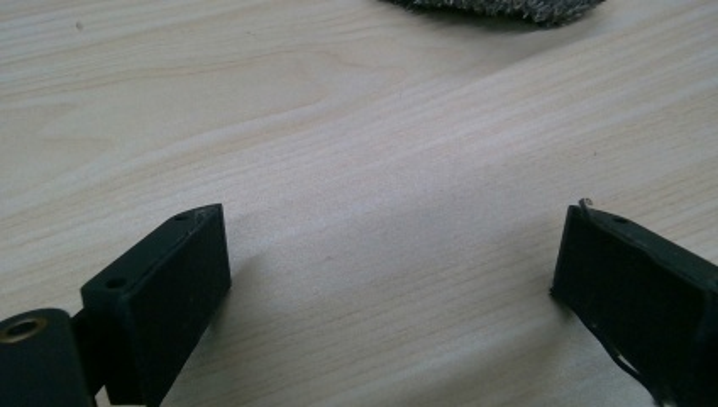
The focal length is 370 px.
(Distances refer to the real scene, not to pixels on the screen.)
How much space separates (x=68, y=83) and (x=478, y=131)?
15.1 cm

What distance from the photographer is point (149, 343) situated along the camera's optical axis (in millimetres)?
62

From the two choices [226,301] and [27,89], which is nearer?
[226,301]

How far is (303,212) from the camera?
11.0 centimetres

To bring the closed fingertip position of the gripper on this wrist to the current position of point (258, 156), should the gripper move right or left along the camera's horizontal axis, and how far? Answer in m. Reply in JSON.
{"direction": "left", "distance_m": 0.042}

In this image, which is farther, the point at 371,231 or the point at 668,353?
the point at 371,231

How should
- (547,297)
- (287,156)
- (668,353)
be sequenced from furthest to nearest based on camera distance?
(287,156) > (547,297) > (668,353)

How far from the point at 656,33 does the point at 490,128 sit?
87mm

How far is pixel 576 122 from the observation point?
0.409 feet

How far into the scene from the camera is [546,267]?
10.1cm

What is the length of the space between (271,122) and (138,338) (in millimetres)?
84

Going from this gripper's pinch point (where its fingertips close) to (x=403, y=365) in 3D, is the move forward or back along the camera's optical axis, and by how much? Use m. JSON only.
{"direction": "back", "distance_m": 0.023}

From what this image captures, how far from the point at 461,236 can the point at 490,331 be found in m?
0.03

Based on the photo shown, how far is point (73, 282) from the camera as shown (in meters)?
0.10

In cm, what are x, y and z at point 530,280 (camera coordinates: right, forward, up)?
(4.7, 10.0, -2.1)

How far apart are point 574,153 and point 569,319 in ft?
0.18

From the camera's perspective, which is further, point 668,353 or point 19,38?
point 19,38

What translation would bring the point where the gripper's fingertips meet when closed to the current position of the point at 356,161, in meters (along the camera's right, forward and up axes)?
(-0.010, 0.005, 0.021)

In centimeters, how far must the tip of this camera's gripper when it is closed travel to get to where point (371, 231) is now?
0.9

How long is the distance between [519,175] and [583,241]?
41mm

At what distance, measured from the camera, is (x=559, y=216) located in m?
0.11

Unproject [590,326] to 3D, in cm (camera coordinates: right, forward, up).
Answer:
(4.9, 7.7, -2.6)

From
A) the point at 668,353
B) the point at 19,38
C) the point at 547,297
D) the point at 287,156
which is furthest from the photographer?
the point at 19,38

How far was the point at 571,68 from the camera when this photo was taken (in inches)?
5.37

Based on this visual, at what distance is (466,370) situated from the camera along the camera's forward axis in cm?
9.0

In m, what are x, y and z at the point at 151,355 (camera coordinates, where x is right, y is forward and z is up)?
(-0.035, 0.062, -0.026)

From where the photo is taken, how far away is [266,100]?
0.429 ft
